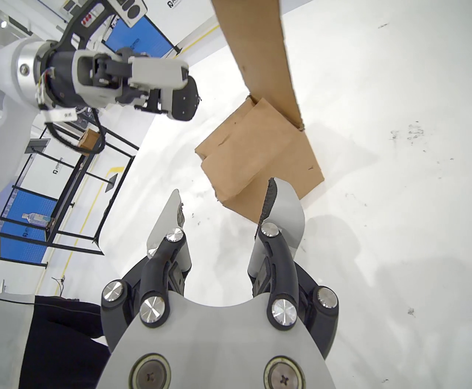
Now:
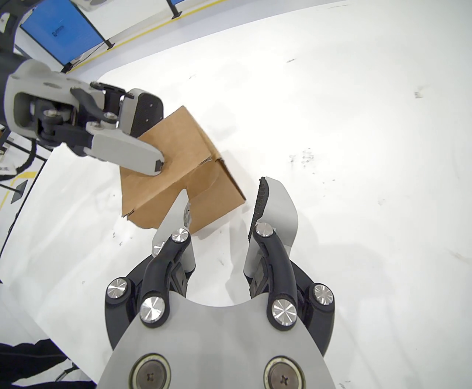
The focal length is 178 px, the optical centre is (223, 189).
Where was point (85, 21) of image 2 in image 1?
[156, 31]
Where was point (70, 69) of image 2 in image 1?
hidden
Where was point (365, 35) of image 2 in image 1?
out of view
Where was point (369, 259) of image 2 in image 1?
out of view
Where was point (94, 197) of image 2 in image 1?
[176, 181]
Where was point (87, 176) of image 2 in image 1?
[169, 164]
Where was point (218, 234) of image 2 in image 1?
hidden
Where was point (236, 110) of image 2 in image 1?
[316, 87]
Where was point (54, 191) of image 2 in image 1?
[144, 177]
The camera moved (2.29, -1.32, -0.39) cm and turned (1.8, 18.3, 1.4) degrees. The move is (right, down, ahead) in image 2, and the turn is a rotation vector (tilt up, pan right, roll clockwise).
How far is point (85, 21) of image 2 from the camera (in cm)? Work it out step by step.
Same point in image 1: (156, 31)
Lens distortion: too large to triangulate
Estimated depth ≈ 219.5 cm
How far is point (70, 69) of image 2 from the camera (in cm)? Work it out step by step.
Same point in image 1: hidden, so can't triangulate
Estimated depth ≈ 274.4 cm
